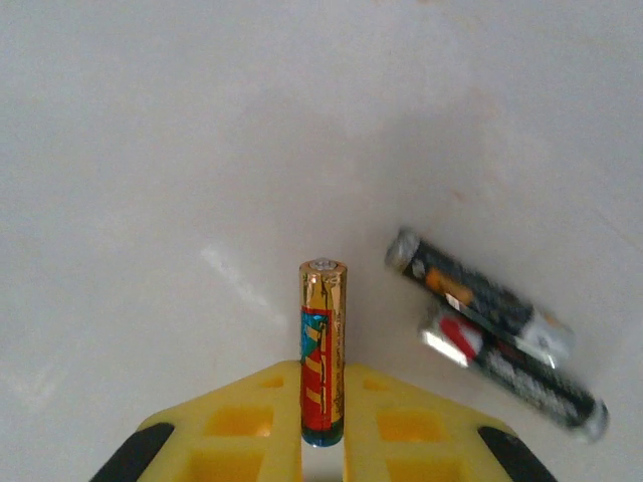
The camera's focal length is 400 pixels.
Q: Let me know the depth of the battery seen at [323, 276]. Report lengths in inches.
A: 3 inches
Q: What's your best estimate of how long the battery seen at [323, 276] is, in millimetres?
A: 40 millimetres
